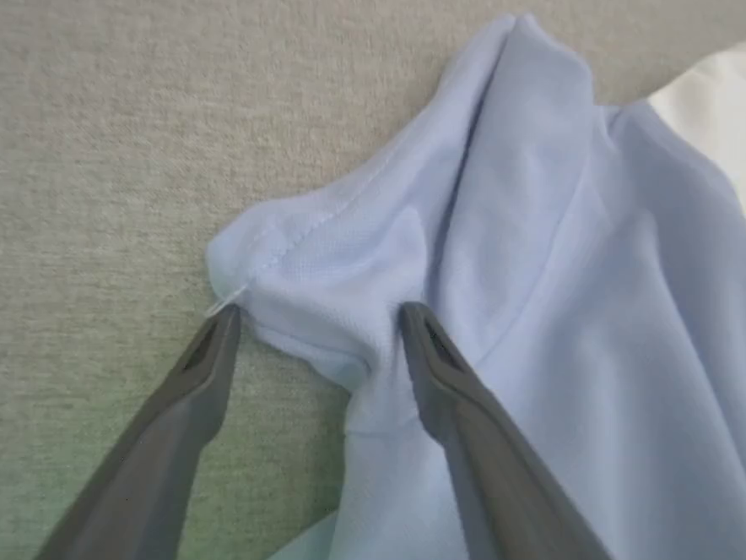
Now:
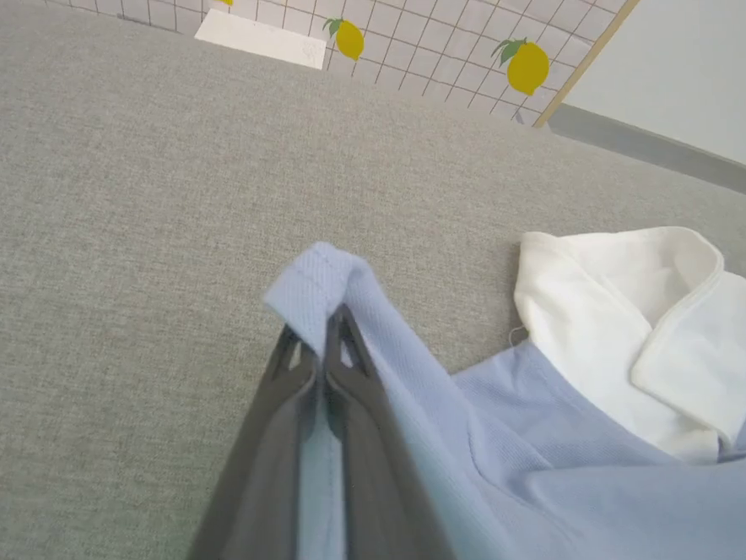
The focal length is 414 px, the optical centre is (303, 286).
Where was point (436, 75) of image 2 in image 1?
out of view
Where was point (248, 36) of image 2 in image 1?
out of view
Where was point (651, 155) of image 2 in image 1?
out of view
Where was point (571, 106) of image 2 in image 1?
out of view
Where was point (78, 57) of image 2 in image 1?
out of view
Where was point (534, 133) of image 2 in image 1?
out of view
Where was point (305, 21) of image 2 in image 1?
out of view
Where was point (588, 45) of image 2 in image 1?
out of view
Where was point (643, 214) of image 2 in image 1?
out of view
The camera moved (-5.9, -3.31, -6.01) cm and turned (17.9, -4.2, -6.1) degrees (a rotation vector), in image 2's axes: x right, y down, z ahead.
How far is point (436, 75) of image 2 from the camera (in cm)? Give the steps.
Same point in image 1: out of view, so can't triangulate
Depth ≈ 77.6 cm
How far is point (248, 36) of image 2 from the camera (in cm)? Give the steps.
Same point in image 1: out of view, so can't triangulate
Depth ≈ 70.8 cm
